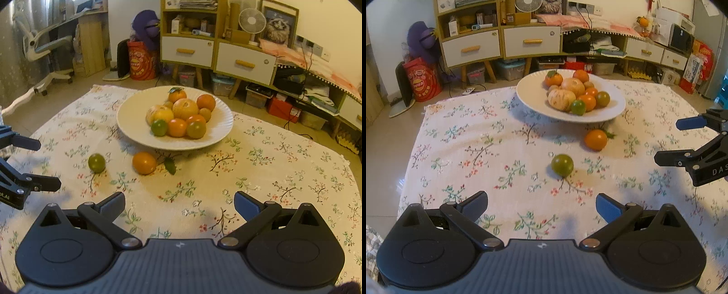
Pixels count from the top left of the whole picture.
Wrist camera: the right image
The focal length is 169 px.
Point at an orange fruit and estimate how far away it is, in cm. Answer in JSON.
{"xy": [595, 139], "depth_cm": 24.2}
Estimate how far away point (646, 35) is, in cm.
104.1
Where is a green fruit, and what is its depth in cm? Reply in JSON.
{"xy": [562, 165], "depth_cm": 20.8}
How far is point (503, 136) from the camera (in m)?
0.265
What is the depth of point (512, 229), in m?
0.173
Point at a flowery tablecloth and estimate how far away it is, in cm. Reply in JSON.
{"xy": [483, 144], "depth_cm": 25.4}
